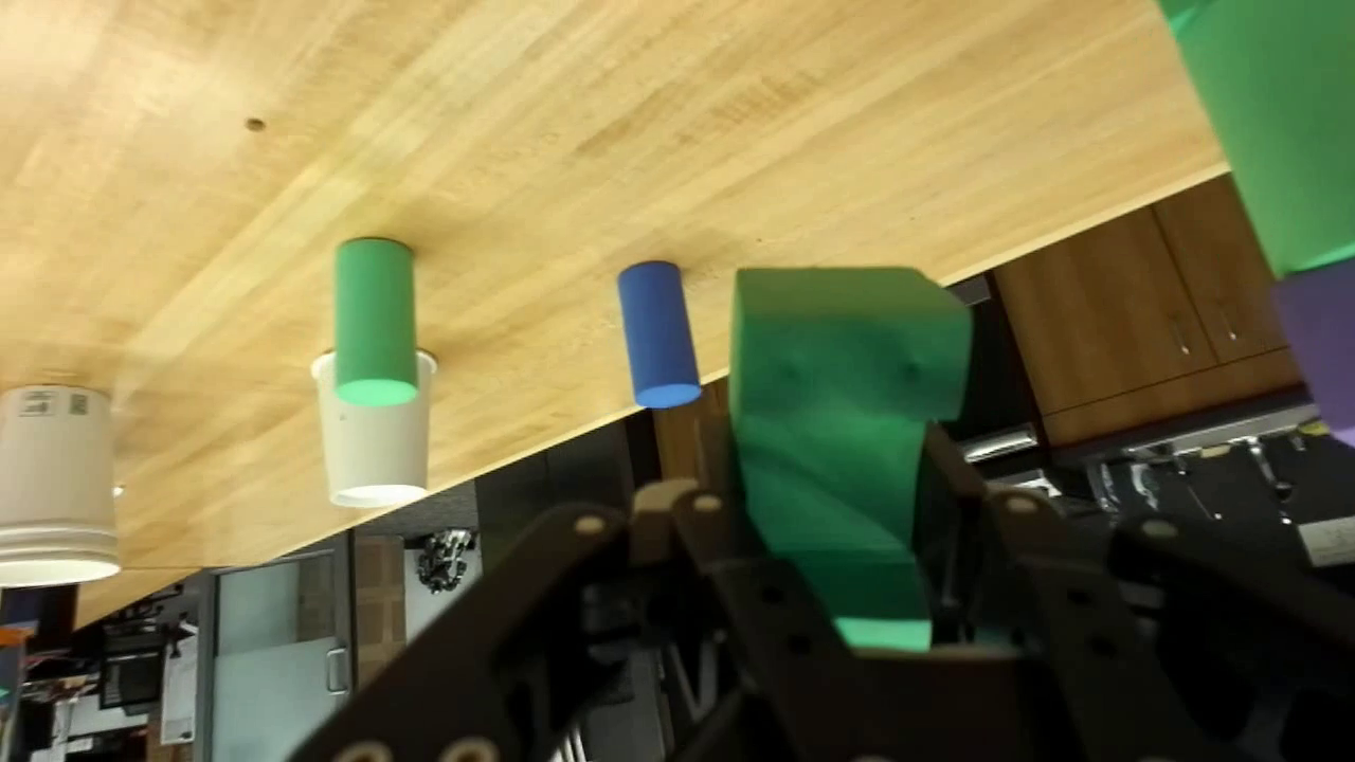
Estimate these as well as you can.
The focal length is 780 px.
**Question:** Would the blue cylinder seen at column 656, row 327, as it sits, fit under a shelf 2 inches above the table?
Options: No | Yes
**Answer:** No

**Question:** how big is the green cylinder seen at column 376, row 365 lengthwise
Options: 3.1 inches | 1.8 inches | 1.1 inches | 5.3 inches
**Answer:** 3.1 inches

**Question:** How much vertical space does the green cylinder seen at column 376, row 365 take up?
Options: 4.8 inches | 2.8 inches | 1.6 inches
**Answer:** 2.8 inches

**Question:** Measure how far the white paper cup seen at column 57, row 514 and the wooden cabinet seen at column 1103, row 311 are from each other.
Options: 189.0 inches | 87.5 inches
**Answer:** 87.5 inches

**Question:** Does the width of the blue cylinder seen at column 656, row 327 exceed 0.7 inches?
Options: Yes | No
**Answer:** Yes

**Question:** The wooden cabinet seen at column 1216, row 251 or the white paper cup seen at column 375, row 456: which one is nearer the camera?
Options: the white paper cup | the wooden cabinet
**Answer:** the white paper cup

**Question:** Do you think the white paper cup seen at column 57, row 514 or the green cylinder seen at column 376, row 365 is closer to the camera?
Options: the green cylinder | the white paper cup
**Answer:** the green cylinder

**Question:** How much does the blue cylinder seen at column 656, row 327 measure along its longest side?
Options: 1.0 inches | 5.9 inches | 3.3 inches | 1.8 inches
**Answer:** 3.3 inches

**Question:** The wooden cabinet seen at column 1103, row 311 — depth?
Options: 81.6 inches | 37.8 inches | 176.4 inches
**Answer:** 81.6 inches

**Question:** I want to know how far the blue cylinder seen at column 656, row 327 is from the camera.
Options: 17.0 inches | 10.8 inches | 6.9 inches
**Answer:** 17.0 inches

